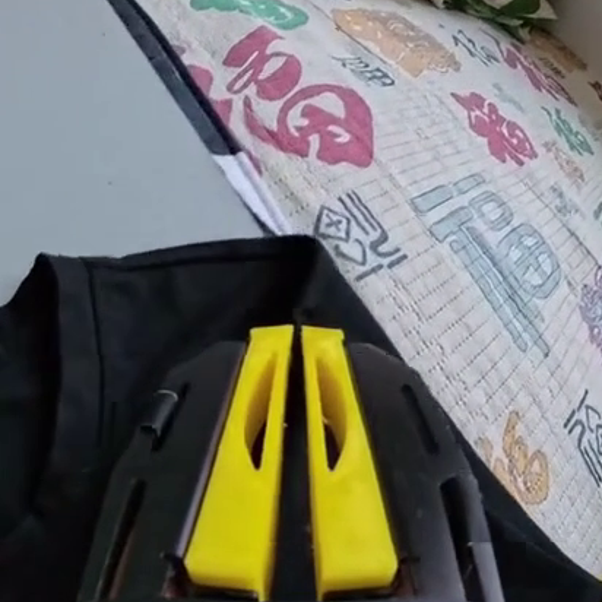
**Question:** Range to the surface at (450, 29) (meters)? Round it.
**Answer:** The image puts the surface at (450, 29) at a depth of 0.81 metres.

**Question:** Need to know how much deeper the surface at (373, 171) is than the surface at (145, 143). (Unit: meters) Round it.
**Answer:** Measured from the camera, the surface at (373, 171) sits behind the surface at (145, 143) by 0.10 metres.

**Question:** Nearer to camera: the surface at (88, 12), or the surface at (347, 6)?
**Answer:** Between the surface at (88, 12) and the surface at (347, 6), the one more in the foreground is the surface at (88, 12).

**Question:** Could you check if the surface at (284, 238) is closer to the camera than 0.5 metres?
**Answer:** yes

